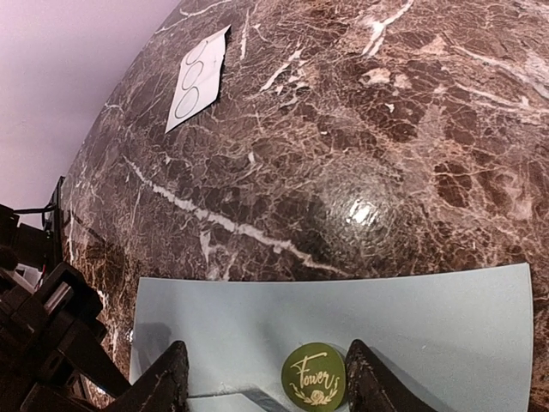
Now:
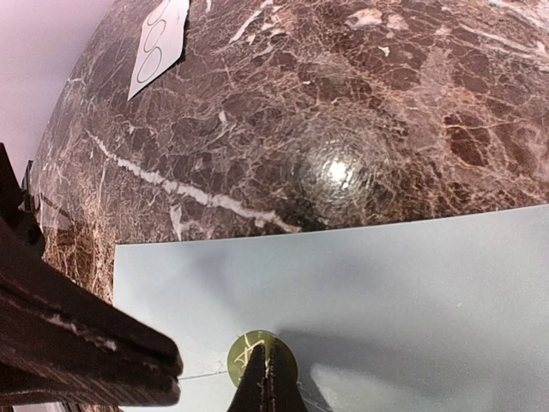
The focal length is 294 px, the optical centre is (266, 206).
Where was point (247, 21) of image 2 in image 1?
[276, 72]
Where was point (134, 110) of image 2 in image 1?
[171, 142]
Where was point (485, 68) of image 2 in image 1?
[473, 122]
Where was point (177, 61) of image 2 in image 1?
[213, 102]
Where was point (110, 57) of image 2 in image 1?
[148, 89]
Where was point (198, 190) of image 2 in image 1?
[226, 219]
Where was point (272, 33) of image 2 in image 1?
[297, 86]
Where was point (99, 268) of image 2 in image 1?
[127, 281]
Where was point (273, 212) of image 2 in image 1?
[289, 241]
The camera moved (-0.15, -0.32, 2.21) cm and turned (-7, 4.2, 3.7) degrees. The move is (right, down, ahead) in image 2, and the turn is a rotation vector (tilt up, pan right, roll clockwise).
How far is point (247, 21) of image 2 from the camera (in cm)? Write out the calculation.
Match in image 1: (276, 72)
Lens distortion: too large to triangulate
Estimated depth ~ 14.7 cm
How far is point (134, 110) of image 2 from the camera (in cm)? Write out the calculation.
Match in image 1: (171, 142)
Lens distortion: too large to triangulate
Estimated depth ~ 19.8 cm
